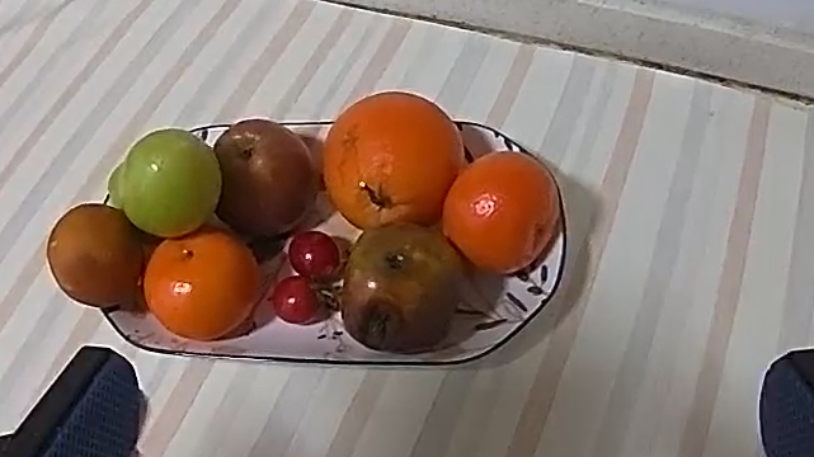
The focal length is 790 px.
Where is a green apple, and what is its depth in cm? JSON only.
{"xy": [166, 185], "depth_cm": 37.4}
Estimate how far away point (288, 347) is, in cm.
39.8
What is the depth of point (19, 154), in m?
0.52
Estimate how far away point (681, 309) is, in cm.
41.1
